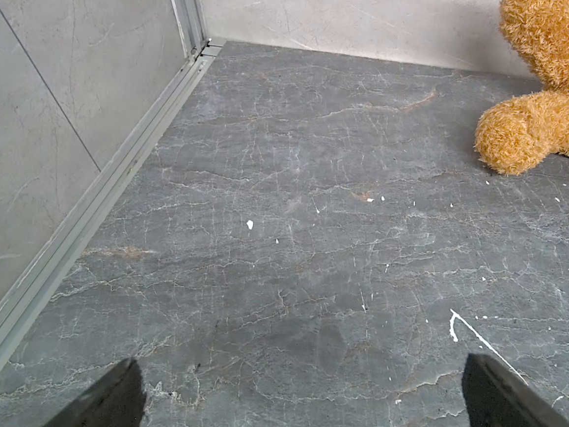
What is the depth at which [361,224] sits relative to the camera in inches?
12.94

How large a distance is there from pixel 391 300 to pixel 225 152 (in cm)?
24.1

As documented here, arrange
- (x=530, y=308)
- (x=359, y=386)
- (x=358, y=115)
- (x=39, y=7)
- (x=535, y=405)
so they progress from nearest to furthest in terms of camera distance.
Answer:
(x=535, y=405)
(x=359, y=386)
(x=530, y=308)
(x=39, y=7)
(x=358, y=115)

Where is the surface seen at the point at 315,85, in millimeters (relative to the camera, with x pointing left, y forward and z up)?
(-46, 466, 175)

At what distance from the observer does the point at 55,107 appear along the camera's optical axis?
368 mm

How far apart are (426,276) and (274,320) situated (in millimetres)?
140

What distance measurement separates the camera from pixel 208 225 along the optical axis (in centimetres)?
33.7

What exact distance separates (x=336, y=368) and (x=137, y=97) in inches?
17.28

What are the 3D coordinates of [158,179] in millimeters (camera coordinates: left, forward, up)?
(140, 378, 37)

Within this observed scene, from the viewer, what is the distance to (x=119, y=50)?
439mm

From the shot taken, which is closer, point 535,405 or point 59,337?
point 535,405

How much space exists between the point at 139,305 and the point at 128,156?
0.22m

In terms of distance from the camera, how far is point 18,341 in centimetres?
28.4

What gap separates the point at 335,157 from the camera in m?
0.38

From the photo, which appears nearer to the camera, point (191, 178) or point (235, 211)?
point (235, 211)

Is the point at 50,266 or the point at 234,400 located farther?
the point at 50,266

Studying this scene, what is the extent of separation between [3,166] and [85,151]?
0.324 feet

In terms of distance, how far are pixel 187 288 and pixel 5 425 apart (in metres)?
0.14

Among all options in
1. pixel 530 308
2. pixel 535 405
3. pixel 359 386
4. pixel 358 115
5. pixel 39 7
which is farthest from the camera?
pixel 358 115

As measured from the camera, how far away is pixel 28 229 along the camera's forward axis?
1.205 ft

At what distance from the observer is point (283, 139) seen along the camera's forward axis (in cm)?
40.5

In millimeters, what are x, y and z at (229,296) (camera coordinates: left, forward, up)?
(47, 294, -66)

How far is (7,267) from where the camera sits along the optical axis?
354mm
